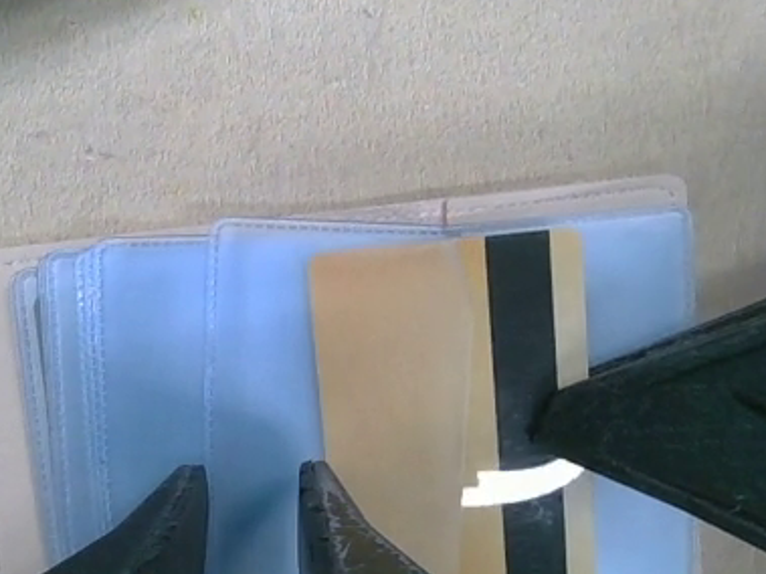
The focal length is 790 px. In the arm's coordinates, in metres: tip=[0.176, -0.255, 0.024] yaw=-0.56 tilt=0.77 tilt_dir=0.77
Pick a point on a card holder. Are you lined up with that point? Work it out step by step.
Card holder: pixel (243, 342)
Going straight down, the gripper lands at: (243, 472)
Offset right in the image ≈ 0.001 m
Offset up in the image ≈ 0.025 m
Image right, in the arm's axes = (cos(yaw), sin(yaw)) = (cos(-0.56), sin(-0.56)) = (0.847, -0.531)
Image up, in the arm's axes = (-sin(yaw), cos(yaw)) = (0.531, 0.847)
Move = offset right × image right + offset up × image up = 0.001 × (0.847, -0.531) + 0.025 × (0.531, 0.847) = (0.014, 0.021) m
New position = tip + move = (0.176, -0.255) + (0.014, 0.021) = (0.190, -0.234) m
Distance to move = √(0.014² + 0.021²) = 0.025 m
Lined up (within 0.02 m)? 0.025 ≥ 0.02, so no
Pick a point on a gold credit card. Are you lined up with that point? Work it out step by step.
Gold credit card: pixel (407, 383)
Going straight down, the gripper lands at: (243, 472)
Offset right in the image ≈ 0.033 m
Offset up in the image ≈ 0.017 m
Image right, in the arm's axes = (cos(yaw), sin(yaw)) = (cos(-0.56), sin(-0.56)) = (0.847, -0.531)
Image up, in the arm's axes = (-sin(yaw), cos(yaw)) = (0.531, 0.847)
Move = offset right × image right + offset up × image up = 0.033 × (0.847, -0.531) + 0.017 × (0.531, 0.847) = (0.037, -0.003) m
New position = tip + move = (0.176, -0.255) + (0.037, -0.003) = (0.213, -0.258) m
Distance to move = √(0.037² + (-0.003)²) = 0.037 m
Lined up (within 0.02 m)? 0.037 ≥ 0.02, so no
